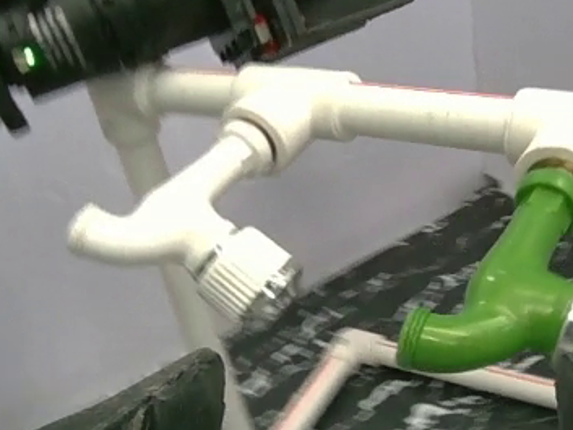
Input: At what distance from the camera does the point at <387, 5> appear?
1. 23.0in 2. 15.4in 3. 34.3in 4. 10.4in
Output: 2. 15.4in
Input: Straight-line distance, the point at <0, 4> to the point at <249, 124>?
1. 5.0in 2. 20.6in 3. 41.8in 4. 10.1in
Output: 1. 5.0in
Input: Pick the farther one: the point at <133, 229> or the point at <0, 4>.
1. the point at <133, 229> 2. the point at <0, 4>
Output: 2. the point at <0, 4>
